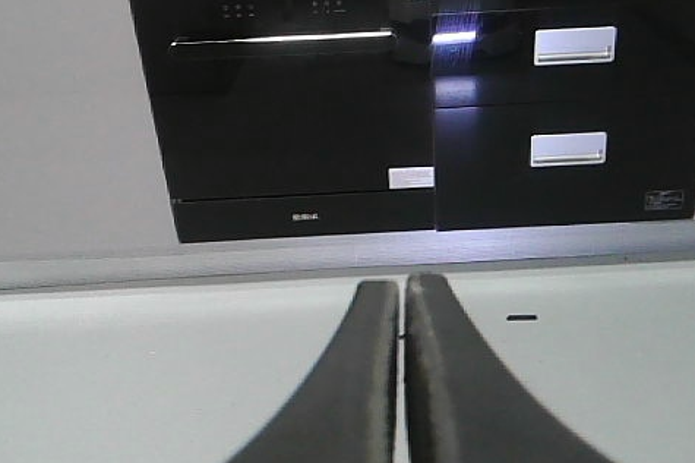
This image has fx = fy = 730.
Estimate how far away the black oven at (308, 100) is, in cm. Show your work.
True span ≈ 57.1 cm
Opposite edges: (153, 108), (431, 94)
Apparent span = √((431 - 153)² + (108 - 94)²) = 278 px
Distance = focal length · true span / apparent span = 730 · 57.1 / 278 = 149.9 cm
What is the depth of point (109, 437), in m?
1.275
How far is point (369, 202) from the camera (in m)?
1.618
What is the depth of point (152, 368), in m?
1.432
